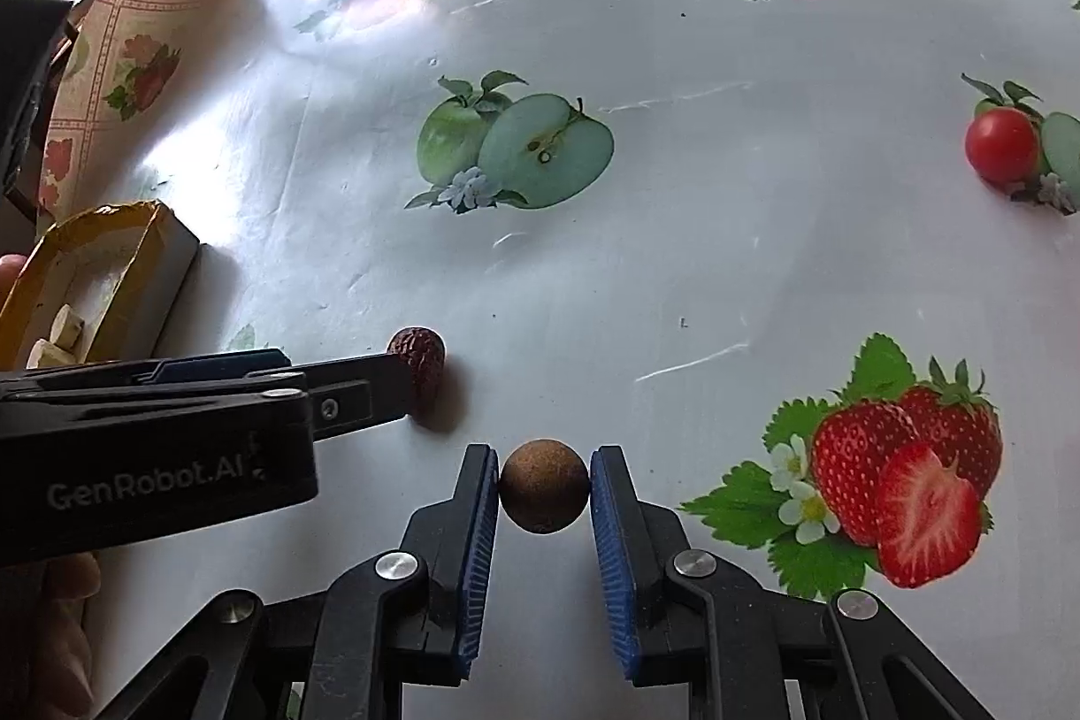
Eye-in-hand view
**Question:** What's the small brown round fruit seen at x=544, y=485's width? Tell me briefly.
**Answer:** Probably around 0.021m.

**Question:** nearer the camera? the yellow-rimmed box seen at x=82, y=262 or the small brown round fruit seen at x=544, y=485
Tell me briefly.
**Answer:** Closer: the small brown round fruit

**Question:** Give me the range from the camera to the table seen at x=702, y=262. Tell me briefly.
**Answer:** That's 0.176m.

